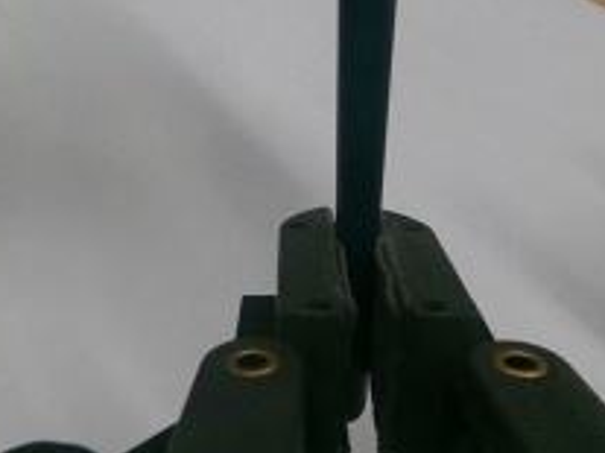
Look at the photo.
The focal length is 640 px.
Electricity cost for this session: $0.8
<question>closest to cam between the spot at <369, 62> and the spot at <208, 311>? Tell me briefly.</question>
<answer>The spot at <369, 62> is the nearer one.</answer>
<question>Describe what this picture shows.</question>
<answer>A dark two-fingered gripper with brass-coloured rings holds a long, thin dark object above a plain pale surface.</answer>
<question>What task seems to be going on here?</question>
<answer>Gripping a long, thin object</answer>
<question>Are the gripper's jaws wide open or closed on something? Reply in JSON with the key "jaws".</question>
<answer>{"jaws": "closed on something"}</answer>
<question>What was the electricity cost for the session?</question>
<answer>$0.8</answer>
